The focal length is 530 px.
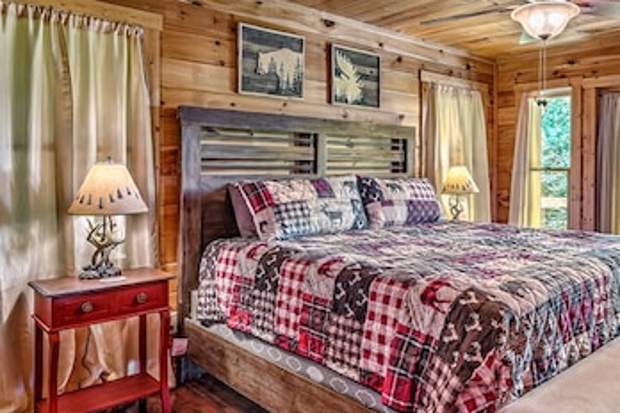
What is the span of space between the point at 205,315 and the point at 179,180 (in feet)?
2.64

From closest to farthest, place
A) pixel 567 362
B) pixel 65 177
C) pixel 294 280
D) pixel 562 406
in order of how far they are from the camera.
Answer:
pixel 562 406 → pixel 567 362 → pixel 294 280 → pixel 65 177

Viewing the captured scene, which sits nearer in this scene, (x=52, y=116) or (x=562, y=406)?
(x=562, y=406)

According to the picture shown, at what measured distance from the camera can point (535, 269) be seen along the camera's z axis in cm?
207

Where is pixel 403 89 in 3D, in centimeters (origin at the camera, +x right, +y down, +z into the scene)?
(83, -102, 445)

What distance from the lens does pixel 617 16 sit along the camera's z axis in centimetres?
246

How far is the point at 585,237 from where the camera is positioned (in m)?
2.92

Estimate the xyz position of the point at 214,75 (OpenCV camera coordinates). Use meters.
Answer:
(-0.58, -0.84, 3.45)

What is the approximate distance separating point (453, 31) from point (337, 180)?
68.4 inches

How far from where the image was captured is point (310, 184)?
11.1ft

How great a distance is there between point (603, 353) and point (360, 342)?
0.95 metres

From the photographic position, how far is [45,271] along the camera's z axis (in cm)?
286

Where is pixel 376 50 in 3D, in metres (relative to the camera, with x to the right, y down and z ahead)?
(0.56, -1.28, 4.22)

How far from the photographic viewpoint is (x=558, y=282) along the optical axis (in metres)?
1.94

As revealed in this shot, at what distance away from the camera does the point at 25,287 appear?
9.22 feet

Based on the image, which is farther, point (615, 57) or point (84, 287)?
point (615, 57)

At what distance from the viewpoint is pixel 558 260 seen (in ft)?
7.32

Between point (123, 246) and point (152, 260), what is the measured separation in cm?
18

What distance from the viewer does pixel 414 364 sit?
73.2 inches

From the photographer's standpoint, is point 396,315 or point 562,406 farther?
point 396,315

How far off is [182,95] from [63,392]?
170 centimetres

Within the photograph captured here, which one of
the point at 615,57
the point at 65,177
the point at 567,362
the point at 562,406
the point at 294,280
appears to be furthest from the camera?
the point at 615,57

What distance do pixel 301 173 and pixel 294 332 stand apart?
1595 mm
